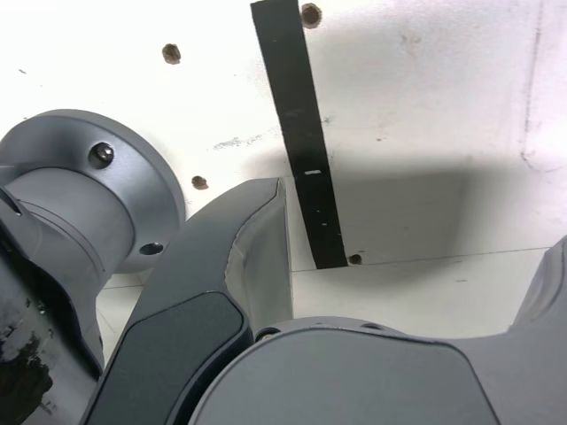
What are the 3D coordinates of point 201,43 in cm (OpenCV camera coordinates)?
(-3.5, -7.5, 15.2)

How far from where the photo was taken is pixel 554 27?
0.136 metres

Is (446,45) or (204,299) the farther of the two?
(446,45)

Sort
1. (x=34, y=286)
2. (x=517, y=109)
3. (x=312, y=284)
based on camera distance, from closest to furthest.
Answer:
(x=34, y=286), (x=517, y=109), (x=312, y=284)

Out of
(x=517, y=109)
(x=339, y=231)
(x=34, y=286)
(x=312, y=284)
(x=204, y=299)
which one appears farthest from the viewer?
(x=312, y=284)

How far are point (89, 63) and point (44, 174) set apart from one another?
5.7cm

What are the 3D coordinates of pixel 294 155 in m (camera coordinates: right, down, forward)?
(0.007, -0.030, 0.178)

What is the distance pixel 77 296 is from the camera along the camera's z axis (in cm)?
14.3

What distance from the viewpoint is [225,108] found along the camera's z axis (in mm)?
168

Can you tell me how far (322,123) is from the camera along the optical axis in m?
0.167

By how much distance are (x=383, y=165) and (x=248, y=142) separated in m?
0.070

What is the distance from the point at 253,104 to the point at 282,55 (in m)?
0.026

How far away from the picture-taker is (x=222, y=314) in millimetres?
69

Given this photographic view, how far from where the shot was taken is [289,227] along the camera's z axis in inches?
8.04

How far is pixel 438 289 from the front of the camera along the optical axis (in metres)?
0.220

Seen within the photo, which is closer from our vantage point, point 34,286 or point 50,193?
point 34,286

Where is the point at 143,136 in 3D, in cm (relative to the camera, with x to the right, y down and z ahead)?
(-7.2, -4.0, 18.0)

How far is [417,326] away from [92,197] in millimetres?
220

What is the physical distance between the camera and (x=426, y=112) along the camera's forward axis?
0.159 m

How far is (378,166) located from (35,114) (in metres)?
0.181

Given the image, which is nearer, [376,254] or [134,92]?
[134,92]

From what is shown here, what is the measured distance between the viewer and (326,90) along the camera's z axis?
6.24 inches

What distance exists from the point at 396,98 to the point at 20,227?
16.3 cm
